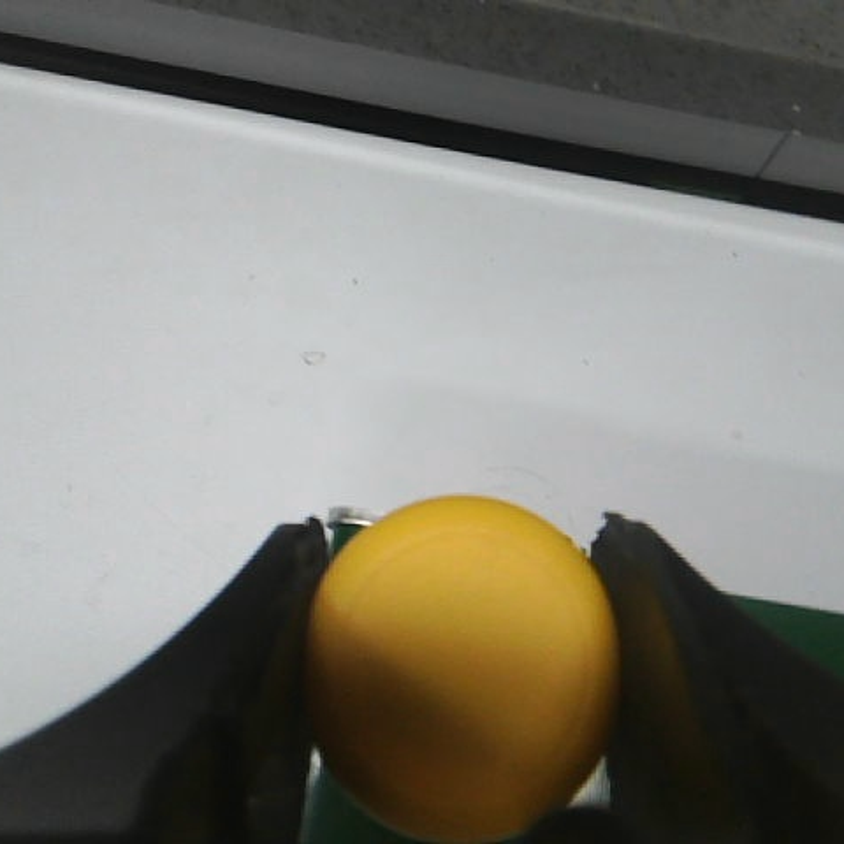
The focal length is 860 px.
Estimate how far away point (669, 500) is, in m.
0.347
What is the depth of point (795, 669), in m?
0.081
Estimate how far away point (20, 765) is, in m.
0.065
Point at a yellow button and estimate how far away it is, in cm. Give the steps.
Position in the image: (463, 651)
Endpoints: (308, 669), (618, 669)
Size in pixels = 618 − 308 = 310 px
Physical size ≈ 3.8 cm
Depth = focal length × physical size / size in pixels = 860 × 3.8 / 310 = 10.5 cm
